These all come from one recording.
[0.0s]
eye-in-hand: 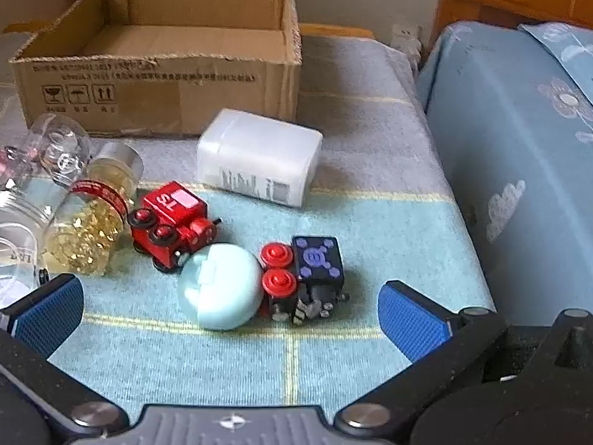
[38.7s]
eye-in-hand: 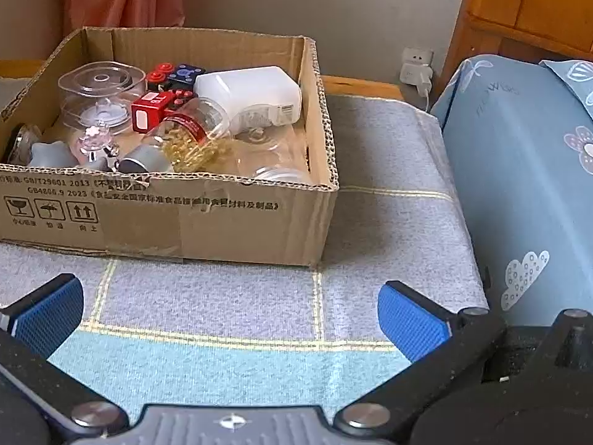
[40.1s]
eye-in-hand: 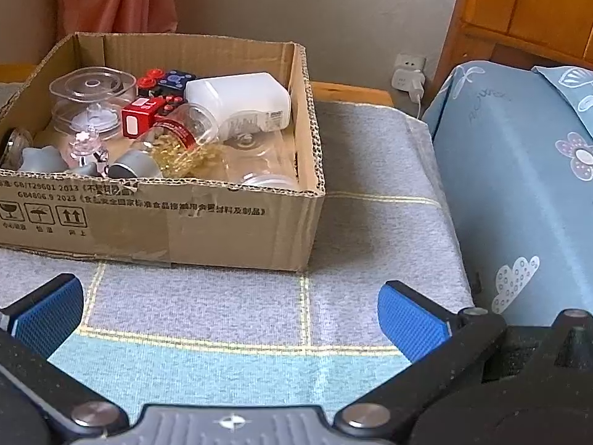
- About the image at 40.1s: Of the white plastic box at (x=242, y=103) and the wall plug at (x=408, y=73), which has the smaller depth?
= white plastic box
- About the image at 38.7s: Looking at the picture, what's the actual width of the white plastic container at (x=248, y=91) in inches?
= 3
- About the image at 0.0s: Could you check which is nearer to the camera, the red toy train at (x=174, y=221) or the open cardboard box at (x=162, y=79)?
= red toy train
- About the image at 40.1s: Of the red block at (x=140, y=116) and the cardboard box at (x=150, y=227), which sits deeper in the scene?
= red block
